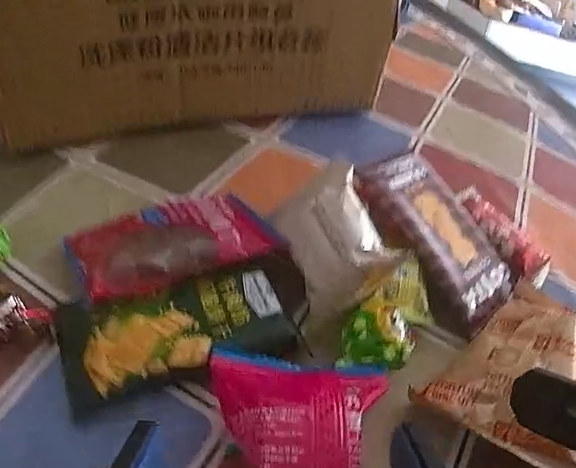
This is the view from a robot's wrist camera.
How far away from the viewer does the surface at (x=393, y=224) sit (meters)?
Roughly 0.193 m.
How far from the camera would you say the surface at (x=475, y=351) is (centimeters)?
Roughly 15.9 cm.
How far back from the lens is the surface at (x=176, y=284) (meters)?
Roughly 0.172 m.
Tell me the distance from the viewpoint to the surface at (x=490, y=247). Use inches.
Roughly 8.0 in.
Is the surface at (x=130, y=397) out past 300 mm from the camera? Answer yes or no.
No.
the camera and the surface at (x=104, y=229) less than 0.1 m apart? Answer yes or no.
No.
